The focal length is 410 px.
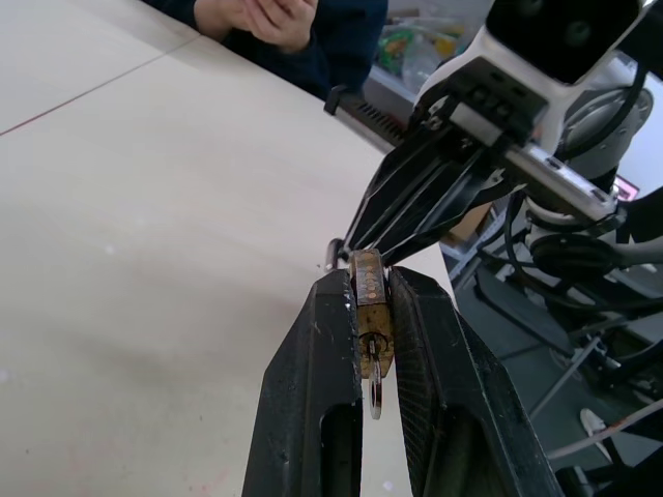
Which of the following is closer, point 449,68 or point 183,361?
point 449,68

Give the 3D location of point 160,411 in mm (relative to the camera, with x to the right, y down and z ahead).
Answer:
(-76, 71, 180)

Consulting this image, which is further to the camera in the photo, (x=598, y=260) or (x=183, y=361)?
(x=598, y=260)

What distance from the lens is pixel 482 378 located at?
64 millimetres

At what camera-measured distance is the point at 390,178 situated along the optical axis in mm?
128

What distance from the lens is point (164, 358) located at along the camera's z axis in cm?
20.0

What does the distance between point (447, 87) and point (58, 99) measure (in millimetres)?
321

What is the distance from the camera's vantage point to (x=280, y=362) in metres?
0.068

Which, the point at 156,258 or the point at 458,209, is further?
the point at 156,258

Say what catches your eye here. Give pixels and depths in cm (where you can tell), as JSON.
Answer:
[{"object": "brass padlock", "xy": [370, 311], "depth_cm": 9.3}, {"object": "small ring", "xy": [374, 390]}]

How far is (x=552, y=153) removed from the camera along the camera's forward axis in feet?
0.544

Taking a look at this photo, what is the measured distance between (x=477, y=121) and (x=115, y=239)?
21.2 centimetres

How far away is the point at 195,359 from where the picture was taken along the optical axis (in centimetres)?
20.7

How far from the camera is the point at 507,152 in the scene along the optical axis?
14.1cm

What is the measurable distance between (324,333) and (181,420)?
14.2cm

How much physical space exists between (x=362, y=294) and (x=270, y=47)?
2.081ft

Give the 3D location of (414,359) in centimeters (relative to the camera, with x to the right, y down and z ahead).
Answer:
(1.4, 1.8, 6.8)

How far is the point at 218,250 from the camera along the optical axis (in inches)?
11.03
